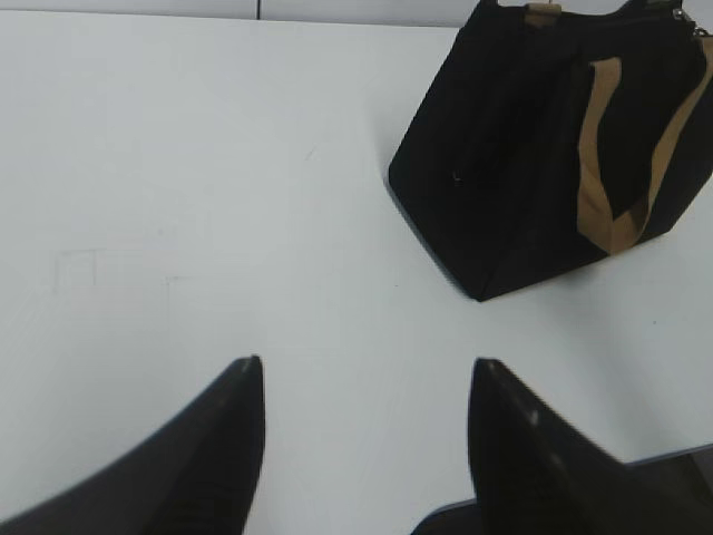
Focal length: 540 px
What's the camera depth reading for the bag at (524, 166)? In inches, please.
The camera is 13.7 inches from the bag at (524, 166).
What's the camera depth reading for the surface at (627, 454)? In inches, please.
The camera is 14.8 inches from the surface at (627, 454).
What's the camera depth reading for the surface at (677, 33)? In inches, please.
The camera is 12.9 inches from the surface at (677, 33).
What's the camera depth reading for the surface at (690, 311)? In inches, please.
The camera is 18.2 inches from the surface at (690, 311).
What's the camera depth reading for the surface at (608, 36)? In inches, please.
The camera is 12.2 inches from the surface at (608, 36).
